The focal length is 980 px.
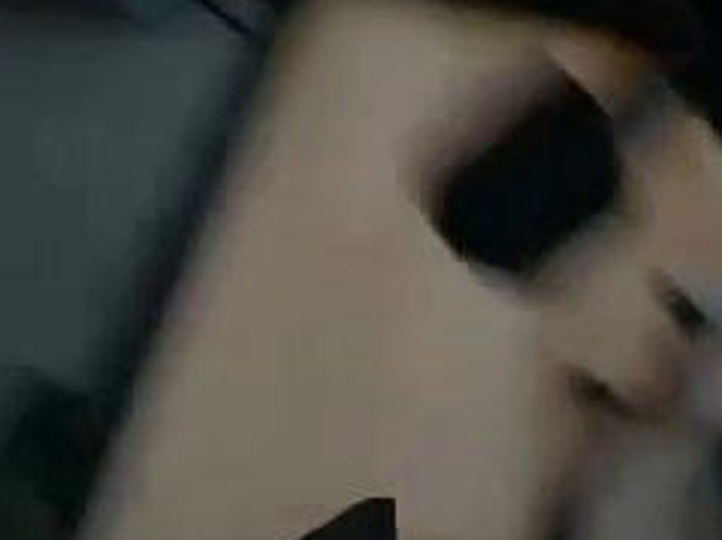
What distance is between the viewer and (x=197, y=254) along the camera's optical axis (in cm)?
38.4

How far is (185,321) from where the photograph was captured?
0.35 meters

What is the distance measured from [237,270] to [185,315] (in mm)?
30

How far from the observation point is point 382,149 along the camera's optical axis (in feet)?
1.48

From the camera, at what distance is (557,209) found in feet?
0.61

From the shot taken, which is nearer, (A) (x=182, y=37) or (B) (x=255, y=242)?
(B) (x=255, y=242)

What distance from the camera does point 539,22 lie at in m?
0.57

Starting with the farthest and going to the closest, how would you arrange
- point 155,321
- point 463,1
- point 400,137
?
point 463,1, point 400,137, point 155,321

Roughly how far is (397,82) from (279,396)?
0.721 feet

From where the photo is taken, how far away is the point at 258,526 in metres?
0.29

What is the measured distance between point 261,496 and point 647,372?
14.8 cm

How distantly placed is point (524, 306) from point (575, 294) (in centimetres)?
2.3

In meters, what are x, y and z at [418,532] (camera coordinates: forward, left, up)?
(0.287, -0.017, -0.078)

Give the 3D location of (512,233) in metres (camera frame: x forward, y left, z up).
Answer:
(0.188, -0.029, 0.007)

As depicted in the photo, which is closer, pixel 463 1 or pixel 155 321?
pixel 155 321

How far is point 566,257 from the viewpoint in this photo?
7.62 inches

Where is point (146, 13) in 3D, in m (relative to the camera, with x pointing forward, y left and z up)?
(0.530, 0.101, 0.125)

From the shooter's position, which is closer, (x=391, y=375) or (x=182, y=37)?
(x=391, y=375)

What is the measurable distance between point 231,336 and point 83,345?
0.151ft

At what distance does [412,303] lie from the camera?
37.0cm

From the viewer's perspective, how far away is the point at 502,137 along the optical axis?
0.632 feet

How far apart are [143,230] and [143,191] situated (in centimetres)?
2.5

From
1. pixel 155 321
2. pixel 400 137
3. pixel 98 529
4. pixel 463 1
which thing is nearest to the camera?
pixel 98 529
